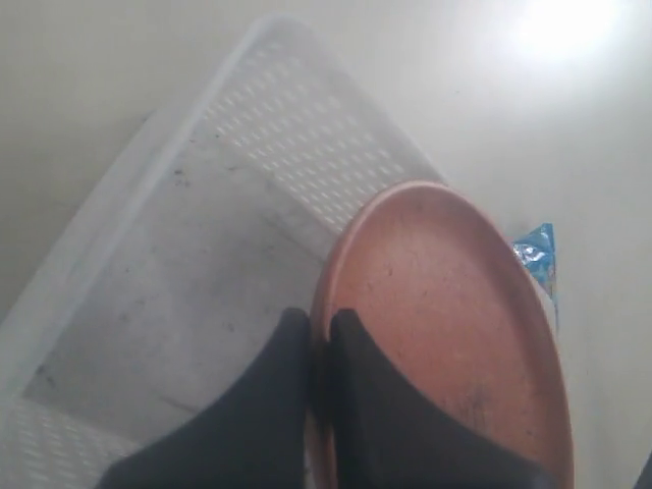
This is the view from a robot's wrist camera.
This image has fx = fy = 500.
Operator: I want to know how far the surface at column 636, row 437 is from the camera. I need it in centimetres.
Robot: Depth: 60.0cm.
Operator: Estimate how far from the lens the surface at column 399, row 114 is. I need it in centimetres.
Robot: 33.7cm.
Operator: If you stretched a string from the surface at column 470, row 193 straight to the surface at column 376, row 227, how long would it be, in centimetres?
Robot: Roughly 24.7cm.
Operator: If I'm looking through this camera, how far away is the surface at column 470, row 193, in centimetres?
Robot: The depth is 38.9cm.
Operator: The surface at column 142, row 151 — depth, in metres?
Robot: About 0.212m.
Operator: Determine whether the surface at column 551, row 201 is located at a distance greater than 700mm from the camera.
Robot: no
